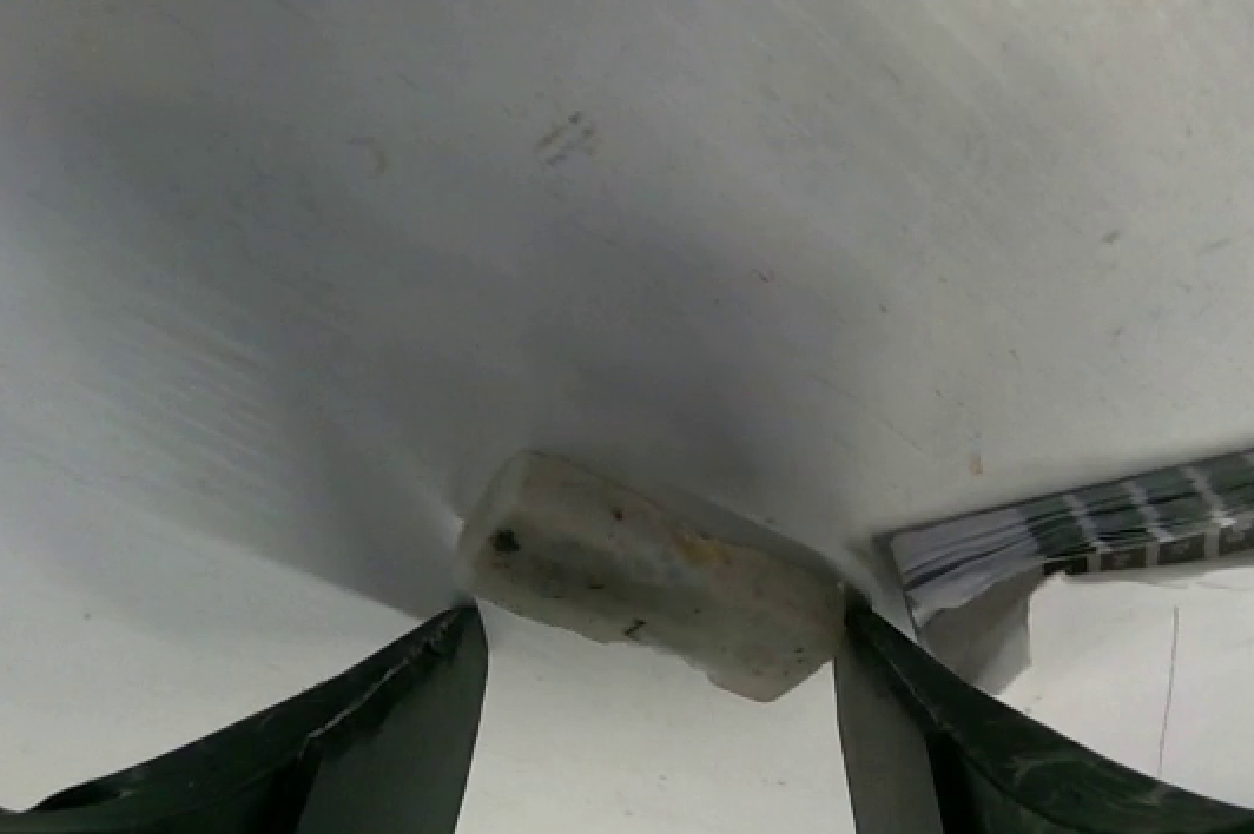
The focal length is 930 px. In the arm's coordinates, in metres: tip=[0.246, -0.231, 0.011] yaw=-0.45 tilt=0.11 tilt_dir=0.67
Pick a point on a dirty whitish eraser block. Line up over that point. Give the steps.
Dirty whitish eraser block: pixel (651, 573)
Where the gripper would land: (653, 626)
Offset right in the image ~ 0.000 m
Offset up in the image ~ 0.023 m
Image right, in the arm's axes = (cos(yaw), sin(yaw)) = (cos(-0.45), sin(-0.45)) = (0.900, -0.435)
Image up, in the arm's axes = (-sin(yaw), cos(yaw)) = (0.435, 0.900)
Move = offset right * image right + offset up * image up = 0.000 * (0.900, -0.435) + 0.023 * (0.435, 0.900) = (0.010, 0.021) m
Target = tip + move = (0.246, -0.231) + (0.010, 0.021) = (0.256, -0.210) m
Distance to move = sqrt(0.010**2 + 0.021**2) = 0.023 m
Lined up already (within 0.02 m)? 0.023 >= 0.02, so no
